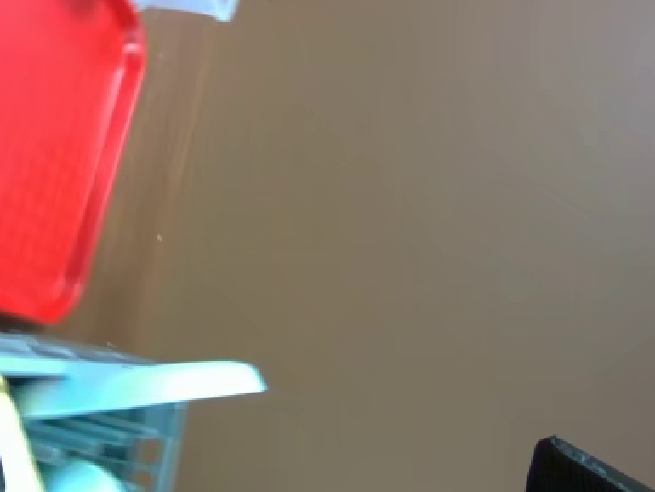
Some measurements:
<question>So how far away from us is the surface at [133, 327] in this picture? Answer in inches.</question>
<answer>Somewhere near 24.9 in.</answer>
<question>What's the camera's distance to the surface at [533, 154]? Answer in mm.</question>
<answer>Around 696 mm.</answer>
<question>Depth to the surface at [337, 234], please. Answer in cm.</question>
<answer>I'd say 69.0 cm.</answer>
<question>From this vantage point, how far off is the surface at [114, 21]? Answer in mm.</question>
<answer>Around 493 mm.</answer>
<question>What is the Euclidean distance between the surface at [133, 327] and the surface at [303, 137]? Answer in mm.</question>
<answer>I get 326 mm.</answer>
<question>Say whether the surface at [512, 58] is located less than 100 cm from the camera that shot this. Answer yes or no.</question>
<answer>yes</answer>
